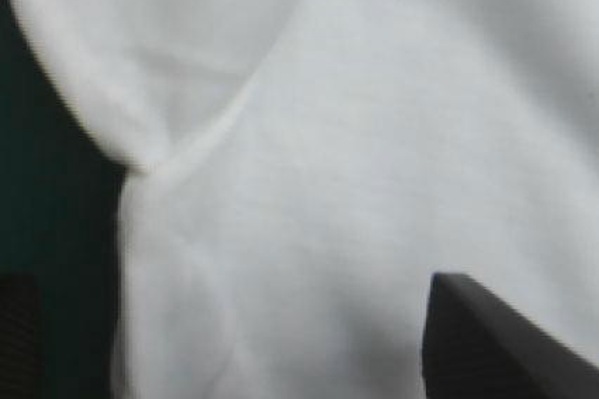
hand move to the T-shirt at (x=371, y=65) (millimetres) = right: 27, up: 37, forward: 33
